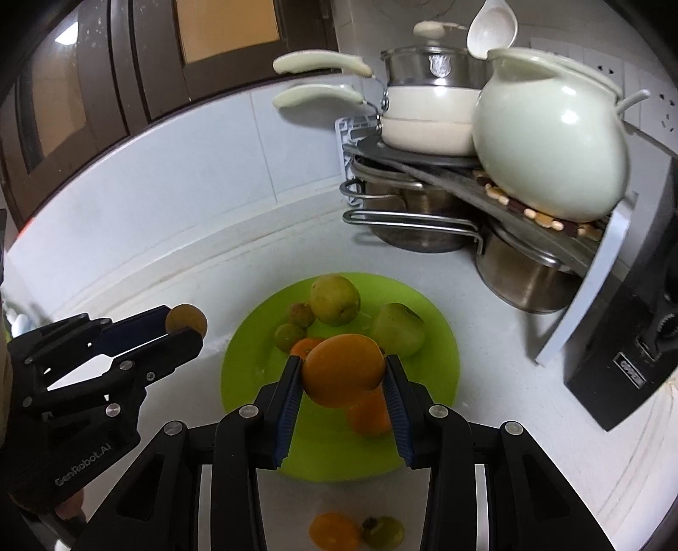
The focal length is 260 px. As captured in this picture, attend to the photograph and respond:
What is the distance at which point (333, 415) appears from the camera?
7.89 inches

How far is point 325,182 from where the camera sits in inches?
17.24

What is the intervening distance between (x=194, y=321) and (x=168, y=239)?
334mm

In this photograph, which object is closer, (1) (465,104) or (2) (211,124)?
(1) (465,104)

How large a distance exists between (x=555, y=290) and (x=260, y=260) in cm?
39.9

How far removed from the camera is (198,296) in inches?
13.55

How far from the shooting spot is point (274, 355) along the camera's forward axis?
0.252m

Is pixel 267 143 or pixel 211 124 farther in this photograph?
pixel 267 143

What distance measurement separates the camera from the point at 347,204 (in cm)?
46.9

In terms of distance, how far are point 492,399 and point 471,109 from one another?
299 millimetres

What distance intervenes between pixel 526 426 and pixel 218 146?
1.677 feet

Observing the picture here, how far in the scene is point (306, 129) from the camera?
36.2 cm

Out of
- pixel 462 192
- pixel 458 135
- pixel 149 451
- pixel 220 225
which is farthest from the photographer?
pixel 220 225

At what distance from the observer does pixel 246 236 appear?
0.420 m

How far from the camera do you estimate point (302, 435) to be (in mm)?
187

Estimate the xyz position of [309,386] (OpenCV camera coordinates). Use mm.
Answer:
(-14, 41, 106)

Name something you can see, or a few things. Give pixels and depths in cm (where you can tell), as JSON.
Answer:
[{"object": "small green fruit", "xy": [383, 531]}, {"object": "lime green plate", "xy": [440, 339], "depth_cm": 22.5}, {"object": "large orange", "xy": [343, 369], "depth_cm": 10.2}]

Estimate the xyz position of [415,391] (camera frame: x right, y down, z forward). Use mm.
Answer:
(27, 37, 90)
